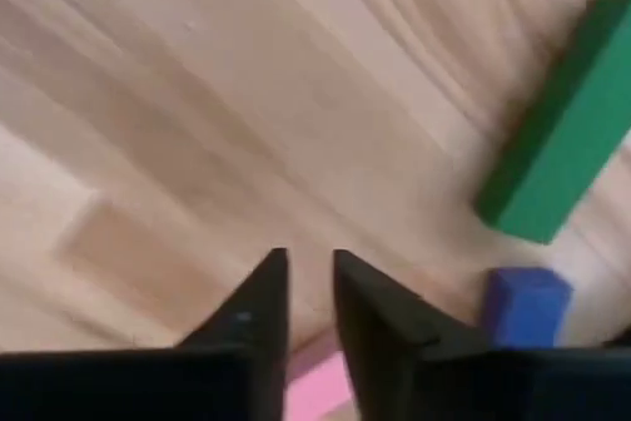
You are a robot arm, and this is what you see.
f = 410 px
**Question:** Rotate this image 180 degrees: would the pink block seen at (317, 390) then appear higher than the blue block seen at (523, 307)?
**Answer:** Yes

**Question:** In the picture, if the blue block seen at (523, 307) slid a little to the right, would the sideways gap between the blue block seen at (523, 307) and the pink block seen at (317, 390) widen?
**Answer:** Yes

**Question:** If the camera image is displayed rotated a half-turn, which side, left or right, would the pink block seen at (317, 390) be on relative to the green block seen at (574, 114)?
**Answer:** Right

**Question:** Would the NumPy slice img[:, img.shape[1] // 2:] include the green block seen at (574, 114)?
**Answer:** Yes

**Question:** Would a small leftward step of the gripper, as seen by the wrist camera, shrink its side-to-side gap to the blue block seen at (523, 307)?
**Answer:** No

